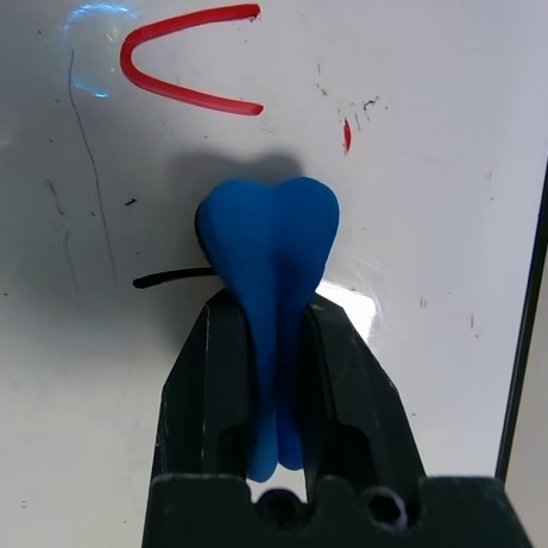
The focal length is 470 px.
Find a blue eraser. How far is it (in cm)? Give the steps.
Position in the image: (269, 244)
Endpoints: (266, 183), (276, 466)
Apparent size = √((276 - 266)² + (466 - 183)²) = 283 px
Actual size ≈ 6.8 cm
Depth = focal length · actual size / apparent size = 470 · 6.8 / 283 = 11.3 cm
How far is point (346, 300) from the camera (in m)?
0.142
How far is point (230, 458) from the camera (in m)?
0.076
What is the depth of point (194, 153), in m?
0.122
